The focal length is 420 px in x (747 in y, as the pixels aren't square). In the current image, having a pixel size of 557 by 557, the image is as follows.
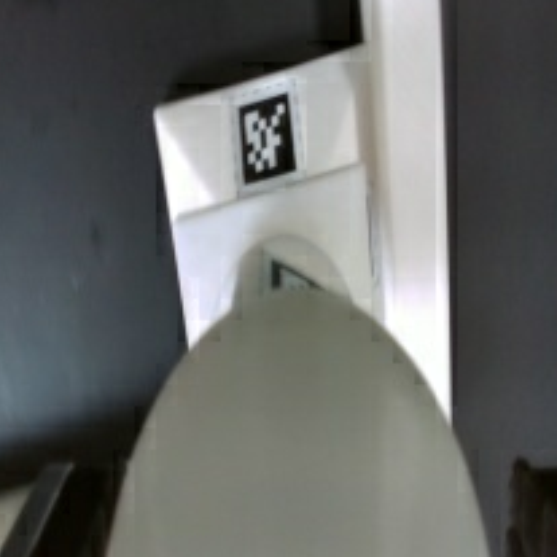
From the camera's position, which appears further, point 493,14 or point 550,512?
point 493,14

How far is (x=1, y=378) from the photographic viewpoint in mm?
198

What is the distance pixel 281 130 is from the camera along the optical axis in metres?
0.165

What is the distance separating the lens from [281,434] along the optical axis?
2.70 inches

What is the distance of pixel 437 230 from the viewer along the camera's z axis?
160mm

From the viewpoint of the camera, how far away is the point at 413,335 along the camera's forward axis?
16.9 cm

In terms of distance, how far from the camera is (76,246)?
0.620 ft

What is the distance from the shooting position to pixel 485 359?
0.205m

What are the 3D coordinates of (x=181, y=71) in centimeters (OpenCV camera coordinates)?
(-4.0, -4.9, 17.8)

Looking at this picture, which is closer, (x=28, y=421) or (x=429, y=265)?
(x=429, y=265)

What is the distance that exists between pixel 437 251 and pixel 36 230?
0.550ft

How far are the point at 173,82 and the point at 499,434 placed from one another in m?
0.183

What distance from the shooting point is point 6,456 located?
205 mm

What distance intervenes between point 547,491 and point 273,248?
0.074 metres

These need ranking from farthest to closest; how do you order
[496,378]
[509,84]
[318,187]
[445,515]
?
[496,378] → [509,84] → [318,187] → [445,515]

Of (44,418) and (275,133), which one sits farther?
(44,418)

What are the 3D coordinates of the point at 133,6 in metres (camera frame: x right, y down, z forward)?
(-0.058, -0.062, 0.173)

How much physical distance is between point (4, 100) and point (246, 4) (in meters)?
0.102

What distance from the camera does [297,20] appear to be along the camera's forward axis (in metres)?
0.176

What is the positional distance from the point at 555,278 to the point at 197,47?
17.5 centimetres

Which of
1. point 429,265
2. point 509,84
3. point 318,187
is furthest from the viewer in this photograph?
point 509,84

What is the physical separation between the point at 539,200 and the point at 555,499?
14.0 cm

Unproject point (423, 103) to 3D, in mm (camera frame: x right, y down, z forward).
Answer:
(52, -35, 151)
